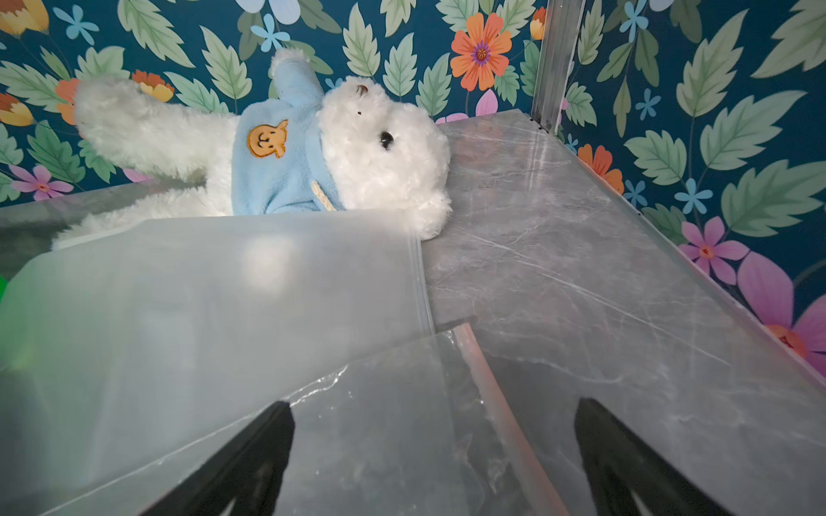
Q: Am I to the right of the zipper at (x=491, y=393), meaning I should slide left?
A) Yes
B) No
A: B
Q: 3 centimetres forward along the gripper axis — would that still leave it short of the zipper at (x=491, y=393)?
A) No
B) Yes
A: B
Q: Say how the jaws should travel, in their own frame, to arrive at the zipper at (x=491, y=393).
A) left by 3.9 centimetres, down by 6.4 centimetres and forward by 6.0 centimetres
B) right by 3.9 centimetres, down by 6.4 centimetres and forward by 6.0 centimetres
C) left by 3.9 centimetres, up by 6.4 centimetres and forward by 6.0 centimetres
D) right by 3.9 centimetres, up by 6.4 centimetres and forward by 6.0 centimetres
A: B
